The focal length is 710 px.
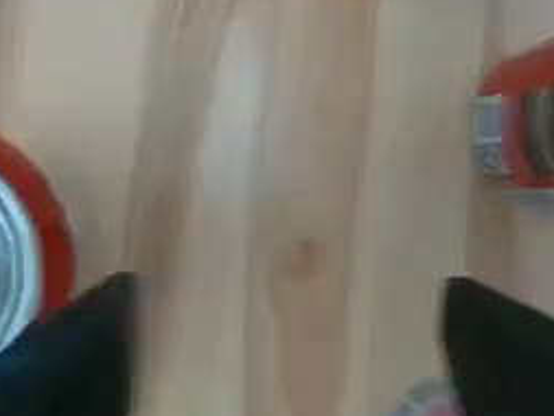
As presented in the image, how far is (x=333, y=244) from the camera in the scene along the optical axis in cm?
27.4

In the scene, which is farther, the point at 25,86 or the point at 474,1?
the point at 474,1

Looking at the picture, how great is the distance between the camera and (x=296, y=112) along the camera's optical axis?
0.270 metres

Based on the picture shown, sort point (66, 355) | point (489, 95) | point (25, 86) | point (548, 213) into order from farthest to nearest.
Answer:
point (548, 213)
point (489, 95)
point (25, 86)
point (66, 355)

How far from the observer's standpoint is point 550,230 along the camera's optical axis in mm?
293

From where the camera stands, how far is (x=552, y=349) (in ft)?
0.268

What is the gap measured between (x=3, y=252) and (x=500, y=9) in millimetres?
226

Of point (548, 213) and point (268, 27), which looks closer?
point (268, 27)

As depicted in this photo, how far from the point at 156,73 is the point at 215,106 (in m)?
0.025

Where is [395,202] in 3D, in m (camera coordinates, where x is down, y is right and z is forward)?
(-0.002, 0.045, 0.279)

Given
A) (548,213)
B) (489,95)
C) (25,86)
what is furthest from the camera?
(548,213)

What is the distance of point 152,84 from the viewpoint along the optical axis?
0.258 m

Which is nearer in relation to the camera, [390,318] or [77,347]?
[77,347]

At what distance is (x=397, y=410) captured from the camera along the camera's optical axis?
10.70 inches

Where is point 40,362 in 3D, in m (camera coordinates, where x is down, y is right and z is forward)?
(0.016, -0.025, 0.073)

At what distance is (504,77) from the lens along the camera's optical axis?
0.263 metres

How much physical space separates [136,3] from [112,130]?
0.048 m

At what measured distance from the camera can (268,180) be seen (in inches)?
10.56

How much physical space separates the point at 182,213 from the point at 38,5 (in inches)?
3.63

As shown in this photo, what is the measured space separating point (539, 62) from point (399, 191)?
0.227 ft

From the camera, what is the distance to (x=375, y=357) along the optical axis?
27.8 cm

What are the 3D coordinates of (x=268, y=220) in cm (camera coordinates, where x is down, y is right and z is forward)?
(0.4, -0.4, 26.8)
